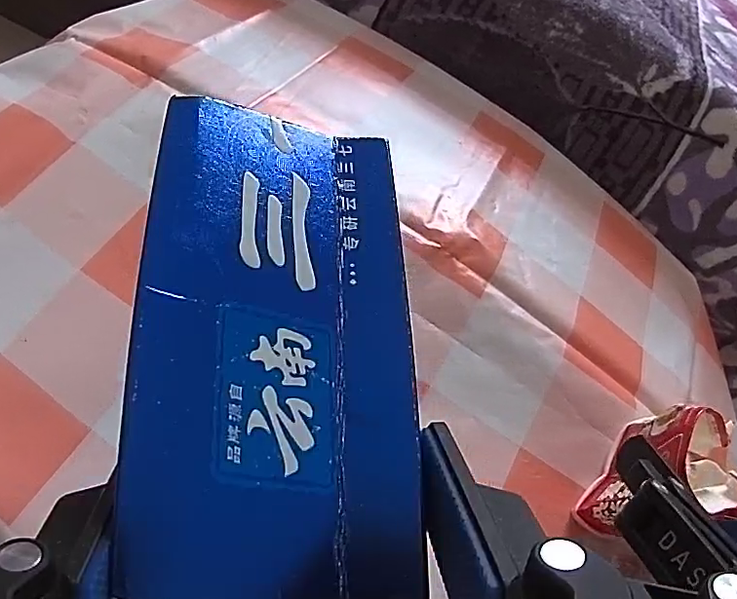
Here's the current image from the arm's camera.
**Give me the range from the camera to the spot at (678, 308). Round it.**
40 cm

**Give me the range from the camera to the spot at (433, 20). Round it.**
44 cm

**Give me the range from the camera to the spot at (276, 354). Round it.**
11 cm

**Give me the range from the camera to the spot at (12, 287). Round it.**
24 cm

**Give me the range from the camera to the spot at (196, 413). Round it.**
9 cm

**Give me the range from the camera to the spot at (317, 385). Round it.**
11 cm

